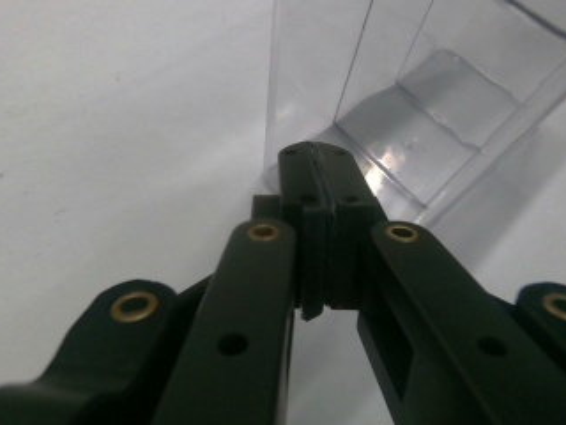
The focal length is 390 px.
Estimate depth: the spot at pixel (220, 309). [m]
Its depth is about 0.061 m.
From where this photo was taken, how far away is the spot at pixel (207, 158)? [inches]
Somewhere near 6.0 in.
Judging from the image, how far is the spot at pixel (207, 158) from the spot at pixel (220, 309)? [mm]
Straight line: 100 mm.
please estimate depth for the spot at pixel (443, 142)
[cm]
It's roughly 16.5 cm from the lens.
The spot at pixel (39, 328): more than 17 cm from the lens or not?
no
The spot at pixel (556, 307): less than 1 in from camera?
no
